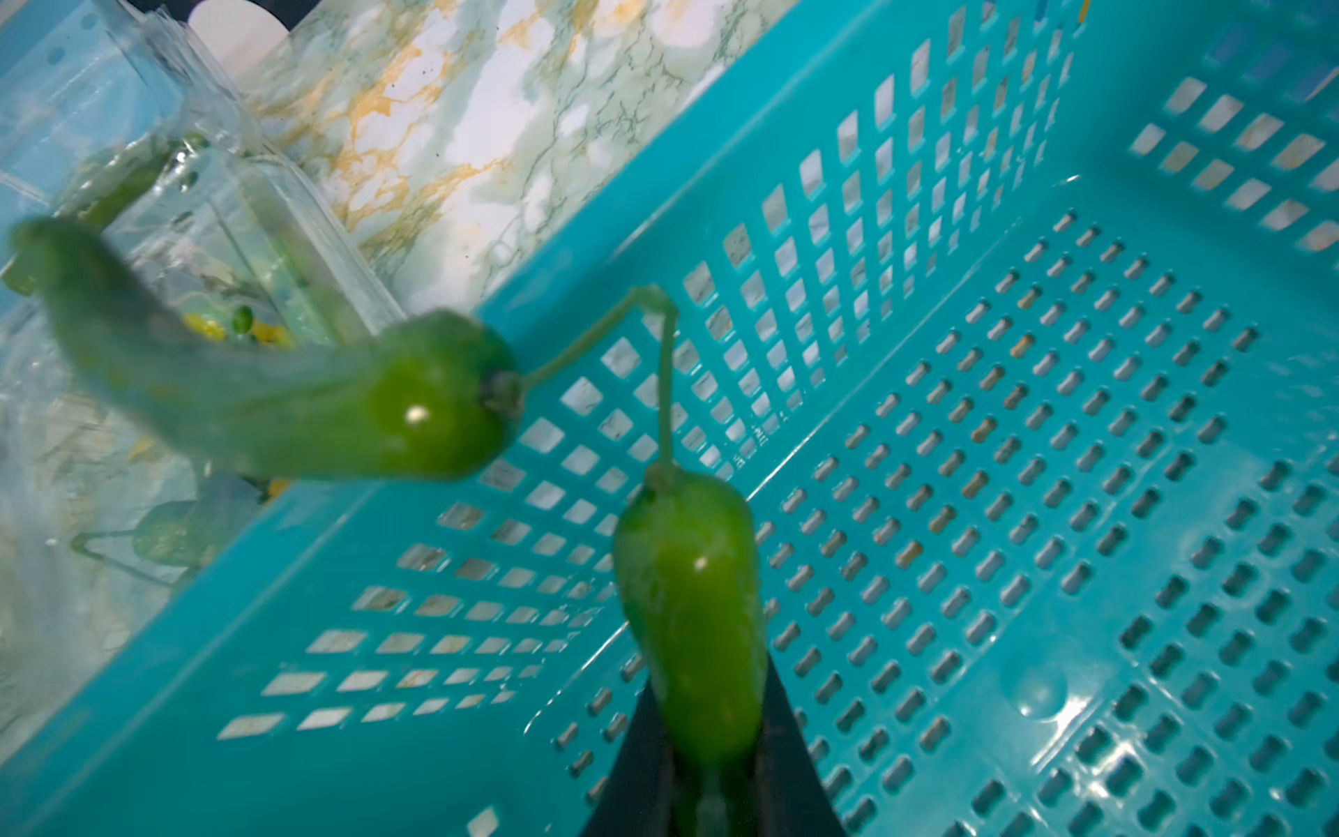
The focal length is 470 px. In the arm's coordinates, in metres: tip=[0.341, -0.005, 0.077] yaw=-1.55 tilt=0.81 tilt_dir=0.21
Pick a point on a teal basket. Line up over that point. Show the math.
Teal basket: at (983, 228)
Where the gripper would land: (735, 638)
Gap right in the image: about 0.094 m
Gap up in the image: about 0.130 m
Image right, in the arm's axes = (cos(yaw), sin(yaw)) = (cos(-1.55), sin(-1.55)) = (0.021, -1.000)
Image up, in the arm's axes = (-sin(yaw), cos(yaw)) = (1.000, 0.021)
Move = gap right * image right + gap up * image up = 0.094 * (0.021, -1.000) + 0.130 * (1.000, 0.021) = (0.132, -0.091) m
Target = tip + move = (0.341, -0.005) + (0.132, -0.091) = (0.473, -0.096) m
Distance to move = sqrt(0.132^2 + (-0.091)^2) = 0.160 m
Lined up before moving (within 0.02 m)? 0.160 >= 0.02, so no
